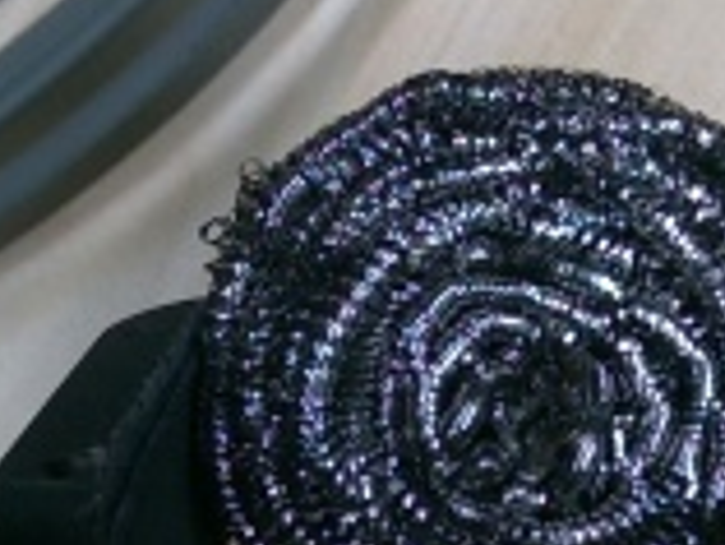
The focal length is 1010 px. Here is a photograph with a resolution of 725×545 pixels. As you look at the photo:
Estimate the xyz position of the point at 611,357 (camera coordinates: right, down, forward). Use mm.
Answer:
(18, 6, 71)

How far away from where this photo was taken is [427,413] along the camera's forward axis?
7.1cm

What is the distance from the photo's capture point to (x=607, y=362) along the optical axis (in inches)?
2.79

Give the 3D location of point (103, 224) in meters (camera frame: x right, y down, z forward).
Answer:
(-0.042, -0.008, 0.168)

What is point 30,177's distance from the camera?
0.496 ft

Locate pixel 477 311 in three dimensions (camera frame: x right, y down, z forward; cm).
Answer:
(0.8, 0.3, 7.1)

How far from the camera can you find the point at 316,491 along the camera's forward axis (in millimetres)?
73

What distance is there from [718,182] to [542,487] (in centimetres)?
2.6

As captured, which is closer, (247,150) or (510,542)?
(510,542)

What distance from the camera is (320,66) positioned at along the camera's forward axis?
0.557 ft

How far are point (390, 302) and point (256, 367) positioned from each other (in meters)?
0.011

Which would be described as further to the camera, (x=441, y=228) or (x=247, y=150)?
(x=247, y=150)

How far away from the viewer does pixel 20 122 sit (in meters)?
0.135

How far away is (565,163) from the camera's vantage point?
7.3 cm

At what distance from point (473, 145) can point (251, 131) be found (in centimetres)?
10.0

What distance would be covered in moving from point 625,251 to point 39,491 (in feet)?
0.142

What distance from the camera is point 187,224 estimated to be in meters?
0.168

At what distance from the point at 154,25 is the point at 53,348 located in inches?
2.26

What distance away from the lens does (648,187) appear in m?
0.073

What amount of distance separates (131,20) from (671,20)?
90 mm
